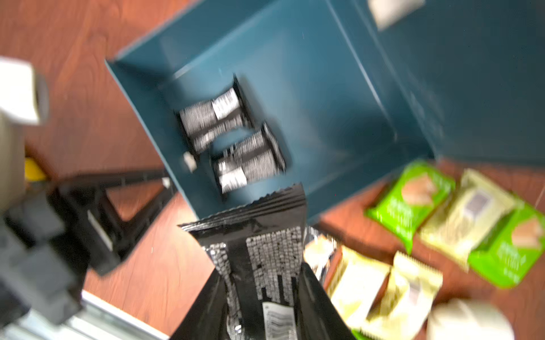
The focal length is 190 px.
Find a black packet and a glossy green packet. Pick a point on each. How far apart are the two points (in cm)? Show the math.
Black packet: at (252, 161), depth ~ 19.3 cm
Glossy green packet: at (423, 188), depth ~ 18.6 cm
Offset across the image ~ 16.9 cm
Depth offset = 19.3 - 18.6 = 0.7 cm
Total distance = sqrt(offset across the image**2 + depth offset**2) = sqrt(16.9**2 + 0.7**2) = 16.9 cm
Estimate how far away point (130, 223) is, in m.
0.163
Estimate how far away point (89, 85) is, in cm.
21.5
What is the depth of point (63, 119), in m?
0.219
